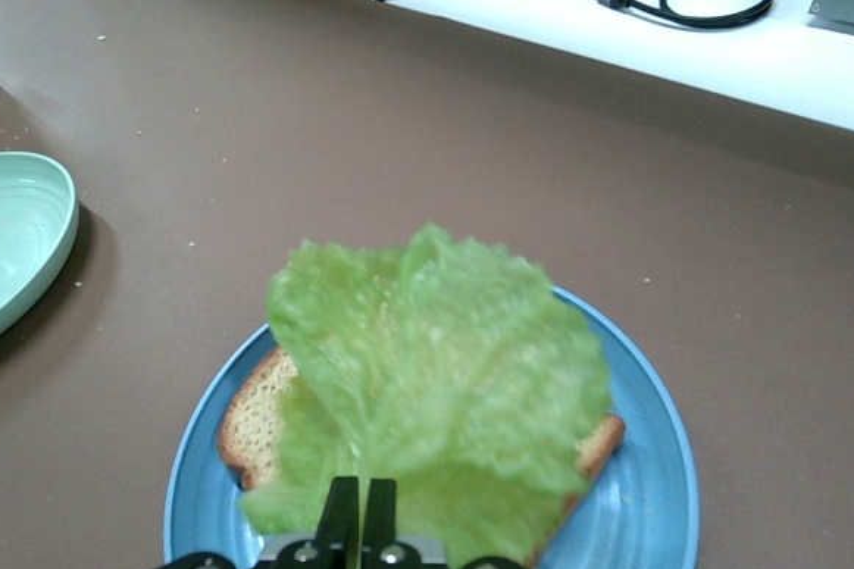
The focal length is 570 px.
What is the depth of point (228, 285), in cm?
32.0
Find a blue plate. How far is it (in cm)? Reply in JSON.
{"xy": [657, 453], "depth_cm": 20.6}
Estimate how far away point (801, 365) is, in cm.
24.1
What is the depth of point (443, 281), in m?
0.188
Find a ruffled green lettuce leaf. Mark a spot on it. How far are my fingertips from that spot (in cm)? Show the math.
Where the fingertips would meet: pixel (366, 514), depth ≈ 16.4 cm
Ruffled green lettuce leaf: pixel (429, 349), depth ≈ 17.8 cm
Forward = object depth − fingertip depth = 17.8 − 16.4 = 1.4 cm
Right of the fingertips ≈ 1.9 cm
Down from the fingertips ≈ -4.7 cm
Total distance = √(forward² + right² + down²) = √(1.4² + 1.9² + (-4.7)²) = 5.3 cm
